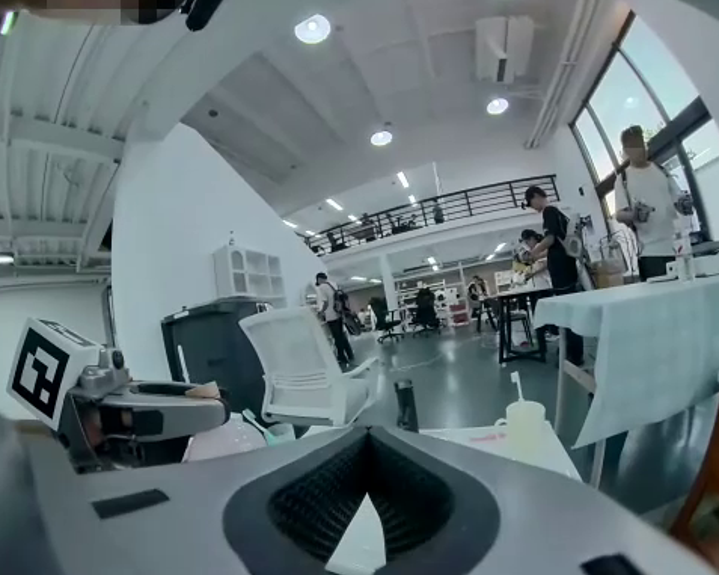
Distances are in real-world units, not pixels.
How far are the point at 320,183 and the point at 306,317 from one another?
641.3cm

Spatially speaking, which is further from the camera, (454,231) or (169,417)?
(454,231)

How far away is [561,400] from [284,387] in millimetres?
1414

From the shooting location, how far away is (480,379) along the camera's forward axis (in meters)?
1.895

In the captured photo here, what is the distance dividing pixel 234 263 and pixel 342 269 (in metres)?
4.281

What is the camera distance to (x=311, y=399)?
92.5 cm

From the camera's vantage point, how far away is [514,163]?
5.070m

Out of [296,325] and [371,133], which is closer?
[296,325]

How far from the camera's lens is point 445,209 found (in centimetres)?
584.6

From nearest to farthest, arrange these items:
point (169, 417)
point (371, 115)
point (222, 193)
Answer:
point (169, 417) → point (222, 193) → point (371, 115)

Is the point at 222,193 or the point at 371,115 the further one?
the point at 371,115

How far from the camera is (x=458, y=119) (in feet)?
16.406

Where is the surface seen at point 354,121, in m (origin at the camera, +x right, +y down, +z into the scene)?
(-0.148, -4.208, 5.227)

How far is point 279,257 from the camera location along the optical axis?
3.606m

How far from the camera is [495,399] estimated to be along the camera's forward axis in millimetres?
1432

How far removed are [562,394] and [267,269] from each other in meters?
3.318

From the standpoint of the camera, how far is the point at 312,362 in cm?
93.4

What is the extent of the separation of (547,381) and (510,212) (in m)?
4.989

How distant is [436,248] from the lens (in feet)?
19.897

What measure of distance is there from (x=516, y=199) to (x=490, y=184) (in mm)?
768

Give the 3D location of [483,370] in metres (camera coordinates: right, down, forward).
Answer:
(1.307, 0.852, 2.097)

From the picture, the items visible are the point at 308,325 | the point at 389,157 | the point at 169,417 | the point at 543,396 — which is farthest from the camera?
the point at 389,157

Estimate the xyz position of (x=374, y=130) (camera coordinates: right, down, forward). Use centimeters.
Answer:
(35.4, -412.8, 548.0)
